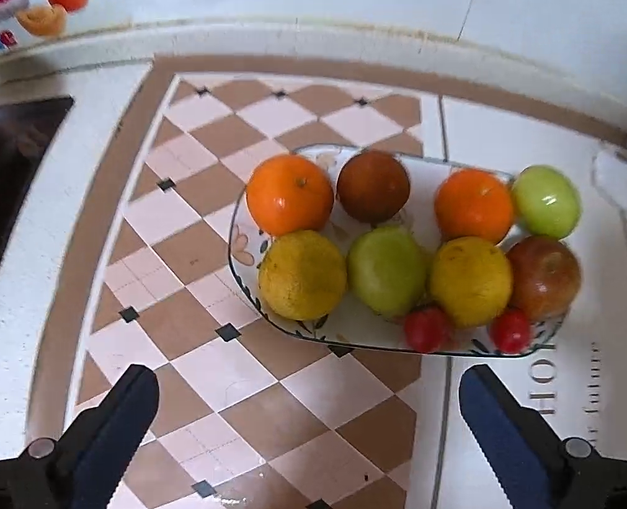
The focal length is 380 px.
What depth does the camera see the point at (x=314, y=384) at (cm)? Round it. 26 centimeters.
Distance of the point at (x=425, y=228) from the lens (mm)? 305 millimeters.
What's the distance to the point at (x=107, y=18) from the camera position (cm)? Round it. 35 centimeters.
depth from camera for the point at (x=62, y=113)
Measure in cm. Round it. 36 centimeters.
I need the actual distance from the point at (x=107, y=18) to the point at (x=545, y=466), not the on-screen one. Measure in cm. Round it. 53 centimeters.
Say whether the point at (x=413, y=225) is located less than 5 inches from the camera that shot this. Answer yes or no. No.
